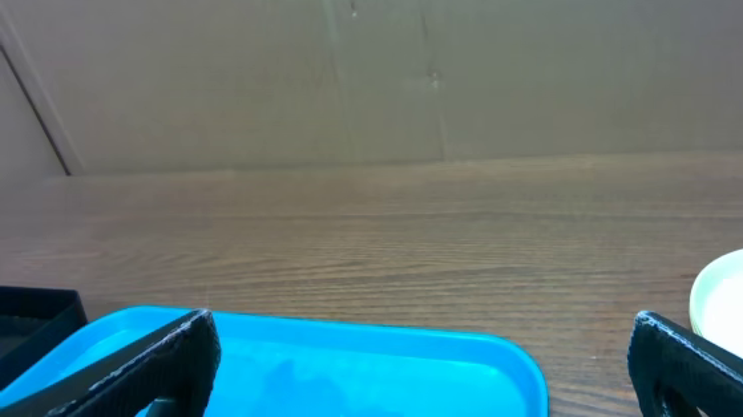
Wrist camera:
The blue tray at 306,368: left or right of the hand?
Left, no doubt.
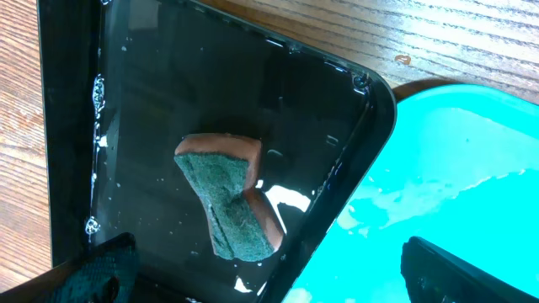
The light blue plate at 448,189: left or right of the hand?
Right, no doubt.
